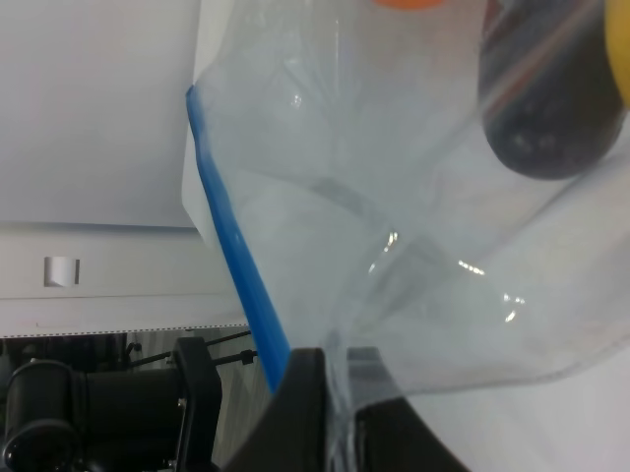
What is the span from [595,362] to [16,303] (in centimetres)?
149.4

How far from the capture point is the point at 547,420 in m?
0.277

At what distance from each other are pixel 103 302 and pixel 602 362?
1455mm

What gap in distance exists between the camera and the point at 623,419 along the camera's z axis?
244mm

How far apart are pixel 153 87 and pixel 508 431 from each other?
70.0cm

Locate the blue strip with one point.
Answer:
[235, 256]

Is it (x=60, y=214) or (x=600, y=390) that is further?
(x=60, y=214)

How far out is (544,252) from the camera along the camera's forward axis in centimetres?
28.5

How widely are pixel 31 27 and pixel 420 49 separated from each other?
1.904 feet

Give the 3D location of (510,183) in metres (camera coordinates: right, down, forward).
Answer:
(0.100, -0.029, 0.302)

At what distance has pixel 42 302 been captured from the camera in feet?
4.914

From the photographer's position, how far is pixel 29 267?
4.717 feet

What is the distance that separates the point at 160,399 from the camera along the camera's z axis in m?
0.550

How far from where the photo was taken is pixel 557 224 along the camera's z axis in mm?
280

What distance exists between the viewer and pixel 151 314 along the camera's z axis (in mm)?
1604

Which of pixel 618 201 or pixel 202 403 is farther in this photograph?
pixel 202 403

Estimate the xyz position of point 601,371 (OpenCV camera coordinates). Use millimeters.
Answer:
(122, 56, 253)

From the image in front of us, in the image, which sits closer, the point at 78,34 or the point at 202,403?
the point at 202,403
